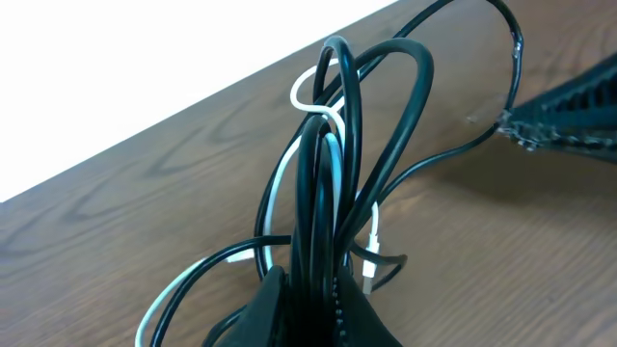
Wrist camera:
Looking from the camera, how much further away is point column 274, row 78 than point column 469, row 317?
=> 25.5 cm
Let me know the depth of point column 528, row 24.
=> 47.0 cm
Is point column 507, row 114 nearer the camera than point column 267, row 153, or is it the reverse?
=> Point column 507, row 114
